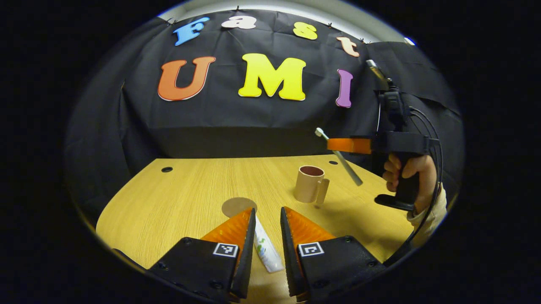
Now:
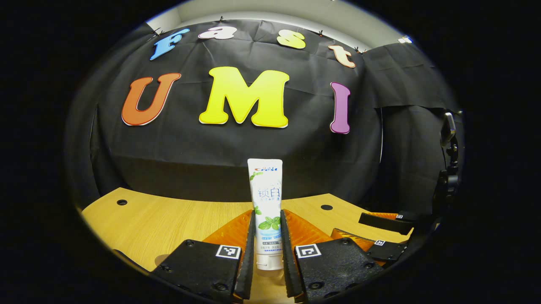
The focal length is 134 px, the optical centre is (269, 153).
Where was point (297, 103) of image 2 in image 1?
[311, 83]
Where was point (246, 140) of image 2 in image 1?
[275, 109]
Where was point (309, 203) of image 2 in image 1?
[320, 159]
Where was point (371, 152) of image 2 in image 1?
[368, 125]
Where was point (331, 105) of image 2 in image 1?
[337, 86]
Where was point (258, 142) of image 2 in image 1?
[284, 111]
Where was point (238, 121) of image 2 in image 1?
[269, 95]
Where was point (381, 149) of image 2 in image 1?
[378, 124]
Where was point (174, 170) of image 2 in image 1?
[218, 133]
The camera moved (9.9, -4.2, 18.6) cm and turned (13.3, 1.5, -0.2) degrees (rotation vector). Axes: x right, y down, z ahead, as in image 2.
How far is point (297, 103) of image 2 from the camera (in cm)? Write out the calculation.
In image 1: (311, 83)
Lens distortion: too large to triangulate
Depth ≈ 53.3 cm
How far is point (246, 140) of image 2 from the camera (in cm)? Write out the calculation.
In image 1: (275, 109)
Lens distortion: too large to triangulate
Depth ≈ 48.3 cm
